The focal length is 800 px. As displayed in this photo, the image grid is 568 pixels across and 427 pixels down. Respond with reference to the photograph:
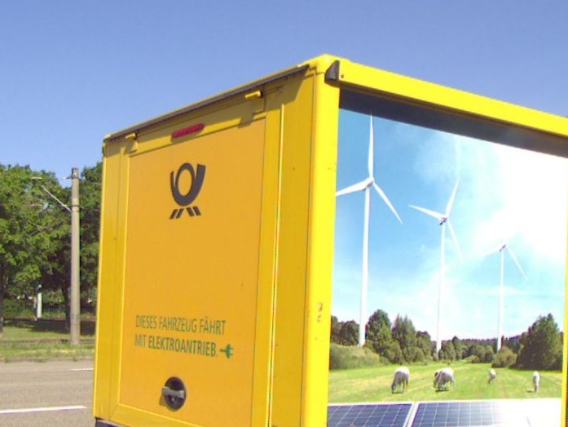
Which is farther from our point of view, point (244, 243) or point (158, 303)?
point (244, 243)

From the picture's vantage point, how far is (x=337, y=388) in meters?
2.95

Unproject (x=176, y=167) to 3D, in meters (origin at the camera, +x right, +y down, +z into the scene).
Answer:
(-0.35, -0.14, 2.59)

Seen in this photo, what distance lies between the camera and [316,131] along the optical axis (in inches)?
117

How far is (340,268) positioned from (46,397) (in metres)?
1.23

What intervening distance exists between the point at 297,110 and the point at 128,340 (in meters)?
1.02

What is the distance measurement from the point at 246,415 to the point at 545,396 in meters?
1.55

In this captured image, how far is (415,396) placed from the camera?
319 cm

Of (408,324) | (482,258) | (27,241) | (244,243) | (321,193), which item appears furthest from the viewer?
(482,258)

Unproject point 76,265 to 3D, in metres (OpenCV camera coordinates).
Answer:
(-0.62, 0.15, 2.34)

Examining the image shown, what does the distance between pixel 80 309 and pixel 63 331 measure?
0.09m

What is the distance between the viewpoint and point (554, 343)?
370cm

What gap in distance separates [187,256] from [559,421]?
2.01 metres

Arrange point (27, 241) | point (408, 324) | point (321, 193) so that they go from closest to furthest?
1. point (27, 241)
2. point (321, 193)
3. point (408, 324)

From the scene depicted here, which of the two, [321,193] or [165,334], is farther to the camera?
[321,193]

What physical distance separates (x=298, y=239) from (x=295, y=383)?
0.49 metres

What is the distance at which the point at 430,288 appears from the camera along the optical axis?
3259 millimetres

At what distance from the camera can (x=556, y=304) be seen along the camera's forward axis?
3738mm

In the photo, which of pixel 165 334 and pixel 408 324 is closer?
pixel 165 334

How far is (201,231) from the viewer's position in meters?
2.64

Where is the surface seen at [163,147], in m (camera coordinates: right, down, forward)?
(-0.38, -0.20, 2.54)

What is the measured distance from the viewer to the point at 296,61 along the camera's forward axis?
2808 mm

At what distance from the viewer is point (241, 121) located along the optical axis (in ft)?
9.02
